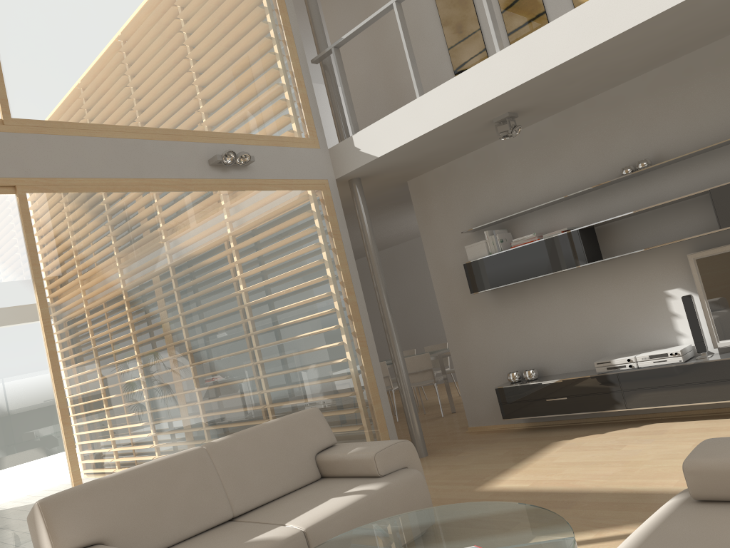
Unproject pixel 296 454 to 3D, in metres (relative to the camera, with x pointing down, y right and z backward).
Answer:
(1.10, -0.42, -3.86)

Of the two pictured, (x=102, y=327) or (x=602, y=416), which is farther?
(x=602, y=416)

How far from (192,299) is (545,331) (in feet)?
10.4

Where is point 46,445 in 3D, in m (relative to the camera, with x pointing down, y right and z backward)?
(1.02, -1.90, -3.77)

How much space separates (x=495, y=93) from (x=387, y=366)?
4875 millimetres

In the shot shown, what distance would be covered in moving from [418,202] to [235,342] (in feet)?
9.06

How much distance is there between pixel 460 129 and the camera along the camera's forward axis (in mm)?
5294

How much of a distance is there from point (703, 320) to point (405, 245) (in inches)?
287

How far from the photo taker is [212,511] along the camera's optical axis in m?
3.37

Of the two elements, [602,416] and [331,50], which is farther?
[331,50]

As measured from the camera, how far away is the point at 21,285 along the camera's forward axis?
3.88 m

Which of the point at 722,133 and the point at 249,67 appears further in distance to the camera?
the point at 249,67

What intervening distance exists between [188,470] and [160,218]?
1.96 metres

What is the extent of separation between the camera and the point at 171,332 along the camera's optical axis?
14.6ft

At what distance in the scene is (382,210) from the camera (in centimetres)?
807

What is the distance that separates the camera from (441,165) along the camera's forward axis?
6.43 meters

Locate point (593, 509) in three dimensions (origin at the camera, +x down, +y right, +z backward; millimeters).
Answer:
(1303, 1263, -3495)

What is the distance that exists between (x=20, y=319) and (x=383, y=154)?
3.10 meters

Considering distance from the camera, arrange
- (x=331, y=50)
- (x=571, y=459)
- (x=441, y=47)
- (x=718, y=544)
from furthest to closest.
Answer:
1. (x=441, y=47)
2. (x=331, y=50)
3. (x=571, y=459)
4. (x=718, y=544)

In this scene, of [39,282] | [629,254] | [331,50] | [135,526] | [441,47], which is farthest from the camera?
[441,47]

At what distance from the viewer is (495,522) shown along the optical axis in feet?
8.45

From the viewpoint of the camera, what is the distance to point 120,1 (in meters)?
4.80

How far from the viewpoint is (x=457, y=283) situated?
6451 millimetres
